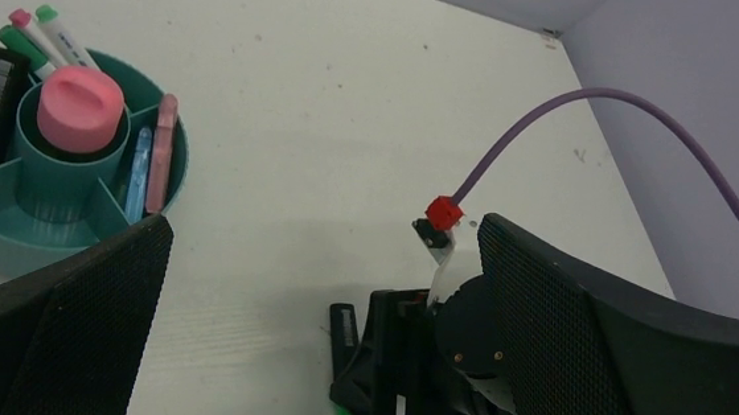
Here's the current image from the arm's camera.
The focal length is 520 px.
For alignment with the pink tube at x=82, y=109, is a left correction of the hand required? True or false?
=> True
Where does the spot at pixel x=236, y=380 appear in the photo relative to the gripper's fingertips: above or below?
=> Below
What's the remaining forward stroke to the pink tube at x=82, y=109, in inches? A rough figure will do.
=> 5 in
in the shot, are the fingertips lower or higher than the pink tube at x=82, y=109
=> Lower
